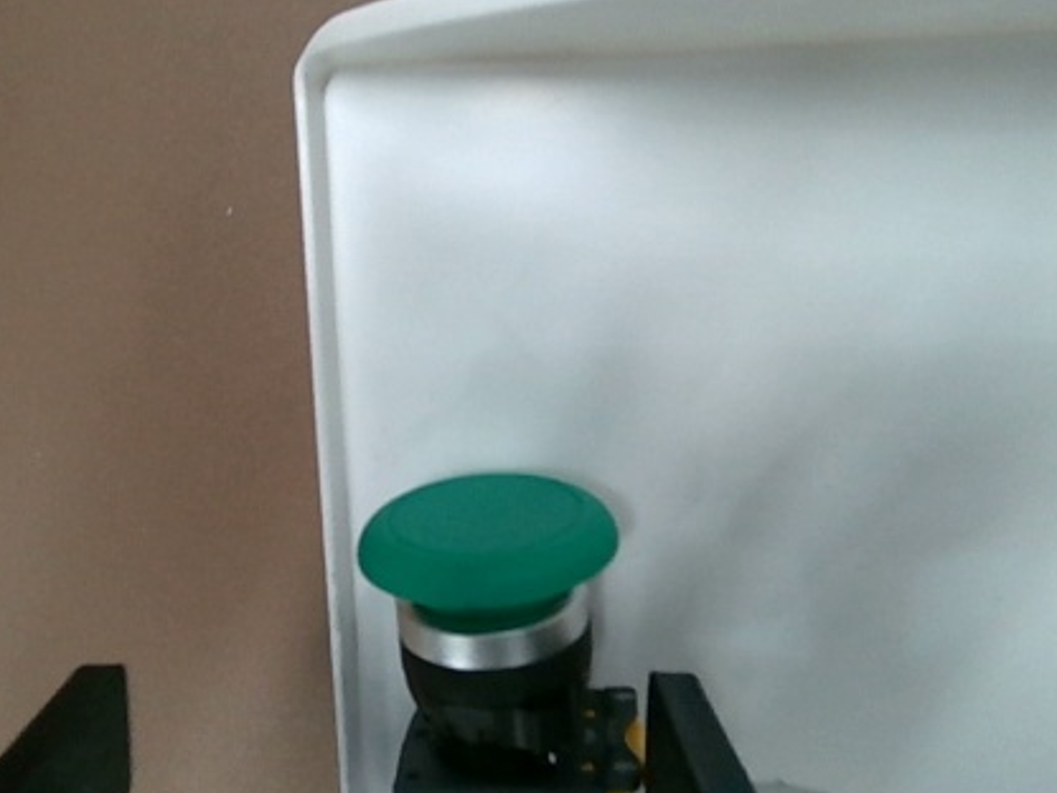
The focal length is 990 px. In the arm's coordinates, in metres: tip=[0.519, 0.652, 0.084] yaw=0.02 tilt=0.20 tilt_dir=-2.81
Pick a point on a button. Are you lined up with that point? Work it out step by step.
Button: pixel (484, 540)
Spot straight below the gripper: (409, 672)
Gap right in the picture ≈ 0.018 m
Gap up in the picture ≈ 0.035 m
Picture right, in the arm's axes = (cos(yaw), sin(yaw)) = (cos(0.02), sin(0.02)) = (1.000, 0.020)
Picture up, in the arm's axes = (-sin(yaw), cos(yaw)) = (-0.020, 1.000)
Move = gap right × picture right + gap up × picture up = 0.018 × (1.000, 0.020) + 0.035 × (-0.020, 1.000) = (0.017, 0.035) m
Target = tip + move = (0.519, 0.652) + (0.017, 0.035) = (0.536, 0.687) m
Length of the move = √(0.017² + 0.035²) = 0.039 m
Lined up (within 0.02 m)? 0.039 ≥ 0.02, so no
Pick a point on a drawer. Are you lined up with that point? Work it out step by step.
Drawer: pixel (781, 242)
Spot straight below the gripper: (409, 672)
Gap right in the picture ≈ 0.061 m
Gap up in the picture ≈ 0.076 m
Picture right, in the arm's axes = (cos(yaw), sin(yaw)) = (cos(0.02), sin(0.02)) = (1.000, 0.020)
Picture up, in the arm's axes = (-sin(yaw), cos(yaw)) = (-0.020, 1.000)
Move = gap right × picture right + gap up × picture up = 0.061 × (1.000, 0.020) + 0.076 × (-0.020, 1.000) = (0.059, 0.077) m
Target = tip + move = (0.519, 0.652) + (0.059, 0.077) = (0.578, 0.729) m
Length of the move = √(0.059² + 0.077²) = 0.097 m
Lined up (within 0.02 m)? 0.097 ≥ 0.02, so no
